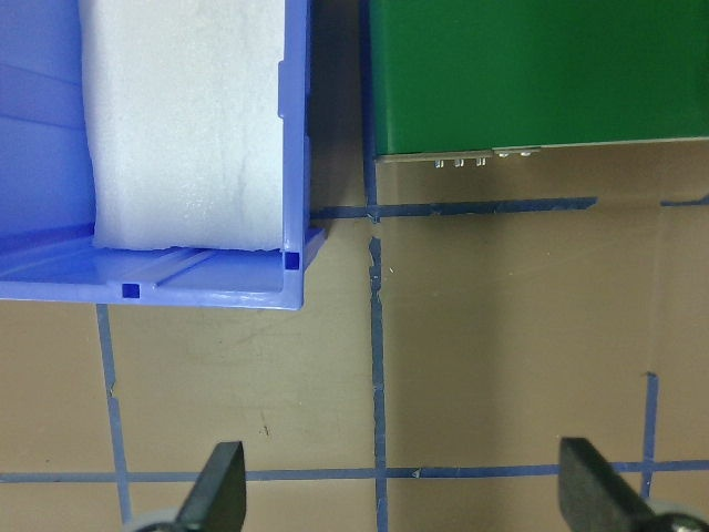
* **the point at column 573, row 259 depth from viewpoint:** 431 mm
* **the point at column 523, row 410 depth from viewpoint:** 456 mm
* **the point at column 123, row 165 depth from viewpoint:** 395 mm
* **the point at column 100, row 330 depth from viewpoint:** 453 mm
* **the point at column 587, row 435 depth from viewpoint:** 458 mm
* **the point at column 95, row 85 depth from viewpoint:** 385 mm
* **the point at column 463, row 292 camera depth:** 438 mm
